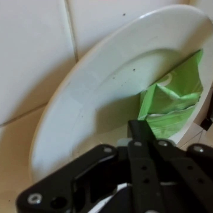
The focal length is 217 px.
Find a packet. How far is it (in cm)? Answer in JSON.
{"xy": [172, 102], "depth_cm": 18.8}
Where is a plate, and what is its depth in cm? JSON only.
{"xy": [74, 97], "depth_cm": 14.2}
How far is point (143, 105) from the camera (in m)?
0.190
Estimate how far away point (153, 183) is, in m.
0.087
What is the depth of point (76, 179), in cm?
9.7
